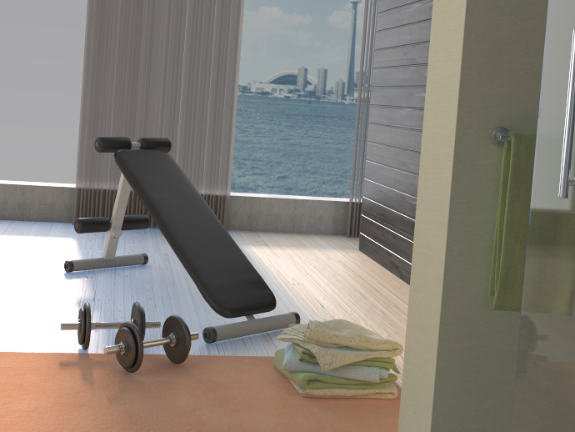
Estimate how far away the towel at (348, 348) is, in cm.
272.0
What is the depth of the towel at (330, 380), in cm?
268.8
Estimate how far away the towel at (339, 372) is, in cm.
270.8
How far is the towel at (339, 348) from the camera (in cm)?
269.7
